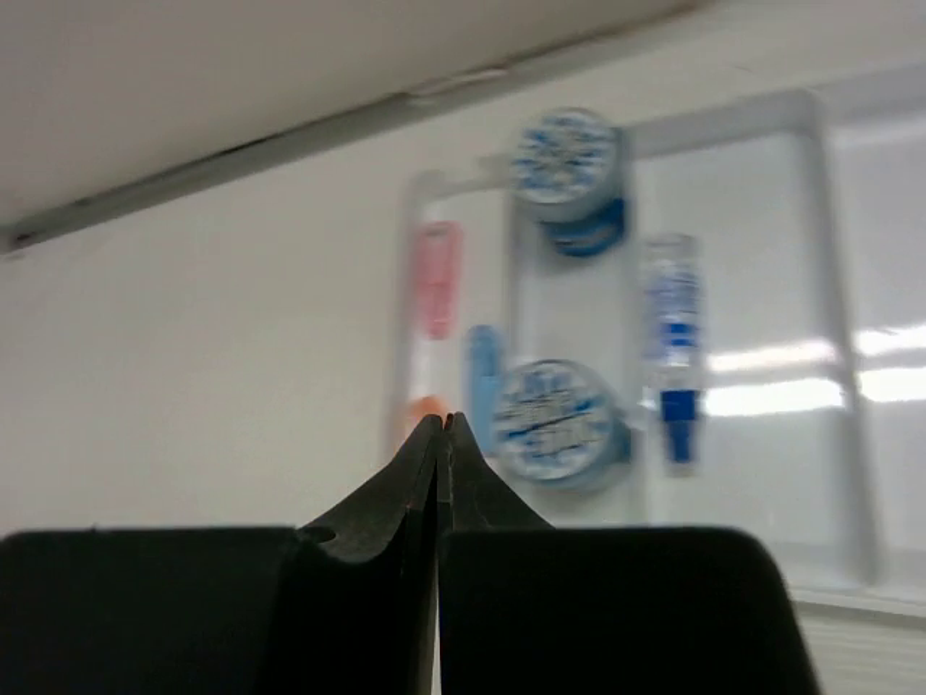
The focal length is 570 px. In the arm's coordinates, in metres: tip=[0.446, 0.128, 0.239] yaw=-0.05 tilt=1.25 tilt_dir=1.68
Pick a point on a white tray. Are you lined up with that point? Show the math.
White tray: at (796, 187)
Spot straight below the gripper: (585, 483)
Gap right in the picture ≈ 0.124 m
Gap up in the picture ≈ 0.166 m
Picture right, in the arm's axes = (cos(yaw), sin(yaw)) = (cos(-0.05), sin(-0.05)) = (0.999, -0.050)
Picture up, in the arm's axes = (-sin(yaw), cos(yaw)) = (0.050, 0.999)
Move = gap right · picture right + gap up · picture up = 0.124 · (0.999, -0.050) + 0.166 · (0.050, 0.999) = (0.132, 0.160) m
Target = tip + move = (0.446, 0.128) + (0.132, 0.160) = (0.578, 0.288) m
Distance to move = √(0.132² + 0.160²) = 0.207 m
Lined up (within 0.02 m)? 0.207 ≥ 0.02, so no
